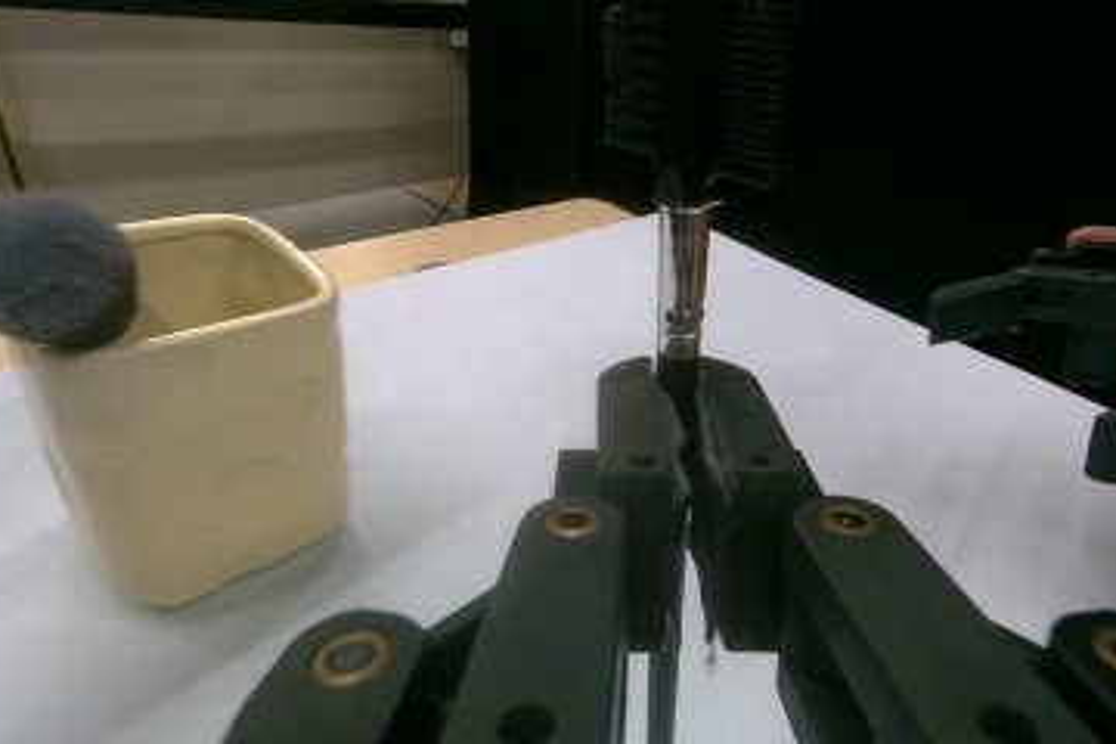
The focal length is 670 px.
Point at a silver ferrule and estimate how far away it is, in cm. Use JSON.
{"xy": [683, 221], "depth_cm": 8.4}
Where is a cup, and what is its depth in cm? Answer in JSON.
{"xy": [190, 416], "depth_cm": 19.4}
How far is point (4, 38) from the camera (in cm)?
104.9
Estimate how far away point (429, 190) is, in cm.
198.3
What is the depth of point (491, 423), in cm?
34.6
